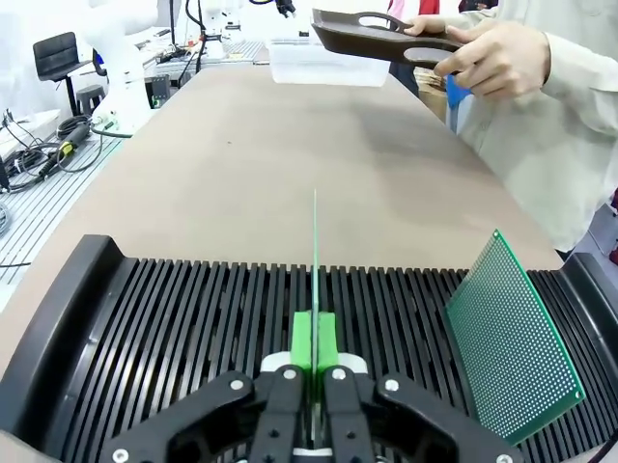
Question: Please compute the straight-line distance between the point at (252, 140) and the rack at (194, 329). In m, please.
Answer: 0.360 metres

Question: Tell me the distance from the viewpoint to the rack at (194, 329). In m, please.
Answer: 0.227 metres

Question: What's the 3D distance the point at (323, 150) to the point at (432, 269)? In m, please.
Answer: 0.278 metres

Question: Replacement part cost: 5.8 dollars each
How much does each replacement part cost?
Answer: Each replacement part costs 5.8 dollars.

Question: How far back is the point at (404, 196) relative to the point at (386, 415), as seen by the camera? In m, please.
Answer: 0.308 metres

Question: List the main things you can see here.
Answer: Gripper, black slotted rack, green circuit boards, brown tray-like object, clear plastic bin, table, person's hands, black chair, cables

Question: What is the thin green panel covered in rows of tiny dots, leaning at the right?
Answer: It is a circuit board standing in a slotted holder.

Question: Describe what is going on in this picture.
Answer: A gripper with green fingertips holds a thin board upright over a black slotted rack on a table, while a person nearby holds a dark brown tray-like object.

